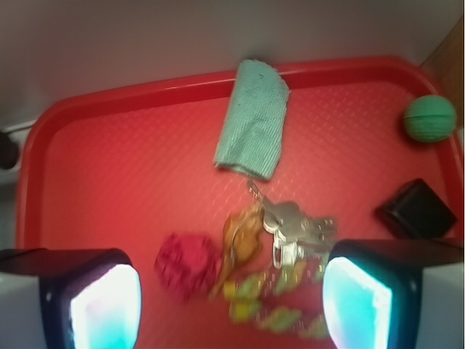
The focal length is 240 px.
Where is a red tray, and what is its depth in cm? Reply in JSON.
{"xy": [118, 174], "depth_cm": 22.7}
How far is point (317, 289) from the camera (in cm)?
18.5
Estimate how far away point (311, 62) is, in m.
0.220
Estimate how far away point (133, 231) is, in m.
0.214
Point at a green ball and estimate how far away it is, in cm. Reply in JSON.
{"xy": [430, 118], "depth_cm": 17.4}
